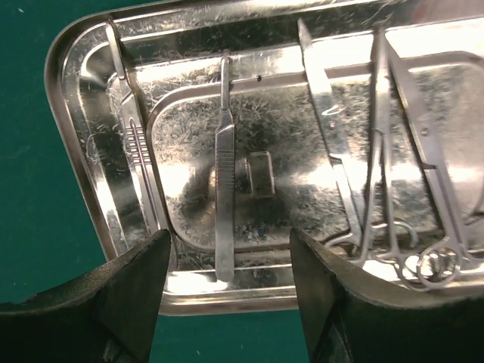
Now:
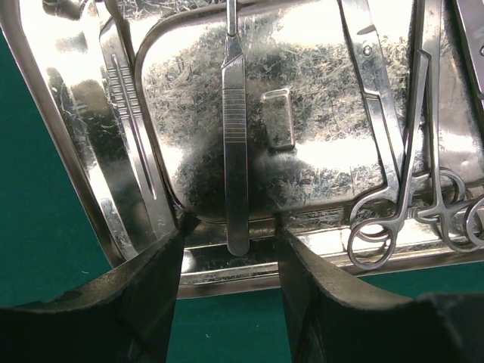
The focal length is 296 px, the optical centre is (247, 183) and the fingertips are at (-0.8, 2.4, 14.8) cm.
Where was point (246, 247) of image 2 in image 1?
[232, 274]
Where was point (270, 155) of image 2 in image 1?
[253, 201]
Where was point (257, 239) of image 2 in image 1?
[241, 268]
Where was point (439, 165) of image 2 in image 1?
[394, 217]
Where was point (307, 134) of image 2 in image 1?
[284, 186]
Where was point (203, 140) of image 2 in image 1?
[198, 186]
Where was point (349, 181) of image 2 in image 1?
[319, 225]
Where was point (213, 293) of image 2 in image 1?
[202, 312]
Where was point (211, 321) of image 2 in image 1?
[202, 339]
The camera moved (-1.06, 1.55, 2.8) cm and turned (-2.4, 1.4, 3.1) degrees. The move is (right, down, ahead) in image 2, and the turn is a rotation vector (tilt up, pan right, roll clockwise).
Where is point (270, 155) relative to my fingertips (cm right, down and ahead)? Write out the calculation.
In image 1: (253, 201)
Lens distortion: small
Without the rotation = (253, 201) rotated by (2.4, -1.4, -3.1) degrees = (246, 188)
Shift in y = 188 - 155 = 33 px
Pixels from centre = 188 - 183 = 5 px
Depth = (focal length * move down - pixels from centre * move ahead) / shift = (296 * 1.55 - 5 * 2.8) / 33 = (458.8 - 14) / 33 = 444.8 / 33 = 13.5 cm
Right of the camera = (x - centre x) * depth / focal length = (270 - 247) * 13.5 / 296 = 1.0 cm
Down from the camera = (y - centre y) * depth / focal length = (155 - 183) * 13.5 / 296 = -1.3 cm
Offset = (right, down, depth) - fingertips = (1.0, -1.3, 13.5) - (-0.8, 2.4, 14.8) = (1.8, -3.7, -1.3) cm
Would the fingertips close on that exact spot? no
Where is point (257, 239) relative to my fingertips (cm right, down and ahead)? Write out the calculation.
In image 1: (241, 268)
Lens distortion: small
Without the rotation = (241, 268) rotated by (2.4, -1.4, -3.1) degrees = (238, 255)
Shift in x = 238 - 257 = -19 px
Pixels from centre = 238 - 247 = -9 px
Depth = (focal length * move right - pixels from centre * move ahead) / shift = (296 * (-1.06) - (-9) * 2.8) / (-19) = (-313.76 - (-25.2)) / (-19) = -288.56 / (-19) = 15.2 cm
Right of the camera = (x - centre x) * depth / focal length = (257 - 247) * 15.2 / 296 = 0.5 cm
Down from the camera = (y - centre y) * depth / focal length = (239 - 183) * 15.2 / 296 = 2.9 cm
Offset = (right, down, depth) - fingertips = (0.5, 2.9, 15.2) - (-0.8, 2.4, 14.8) = (1.3, 0.5, 0.4) cm
Would the fingertips close on that exact spot? yes
